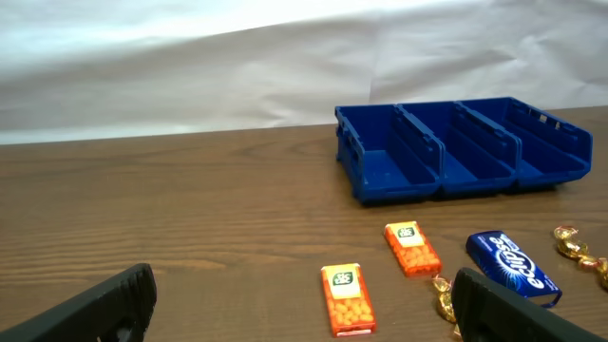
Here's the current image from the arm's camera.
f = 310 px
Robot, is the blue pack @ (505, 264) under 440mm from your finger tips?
Yes.
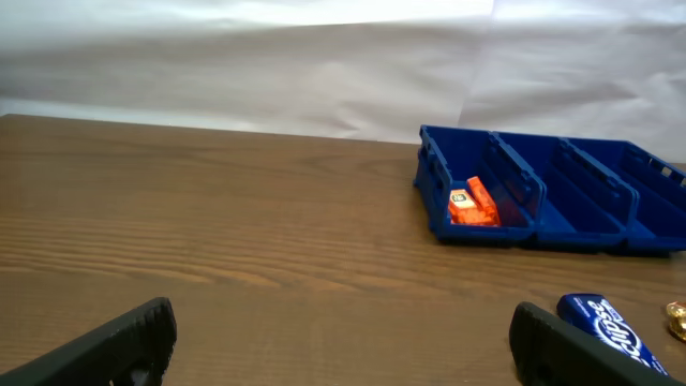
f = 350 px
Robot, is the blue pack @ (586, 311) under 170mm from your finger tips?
No.
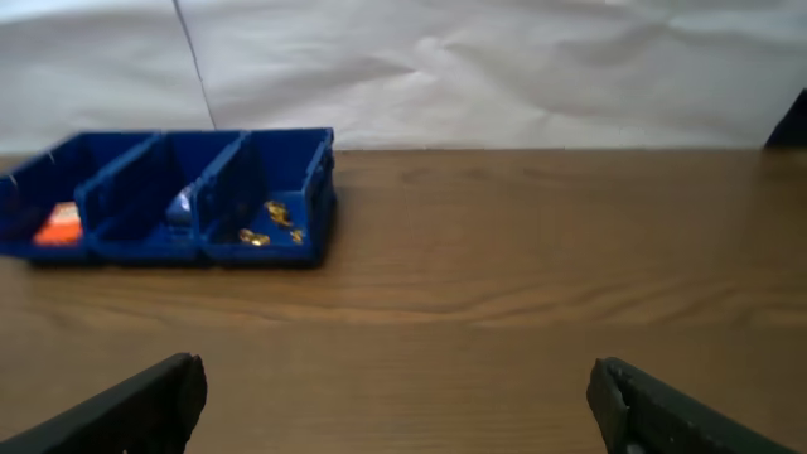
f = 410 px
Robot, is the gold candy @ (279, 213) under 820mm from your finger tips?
Yes.
